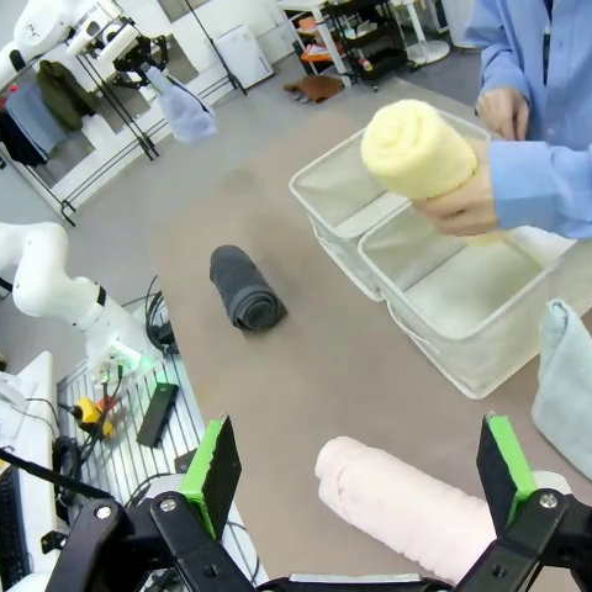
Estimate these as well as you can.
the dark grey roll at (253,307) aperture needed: 7.7 cm
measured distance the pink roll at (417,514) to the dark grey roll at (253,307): 40.8 cm
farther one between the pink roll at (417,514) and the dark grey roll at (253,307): The dark grey roll
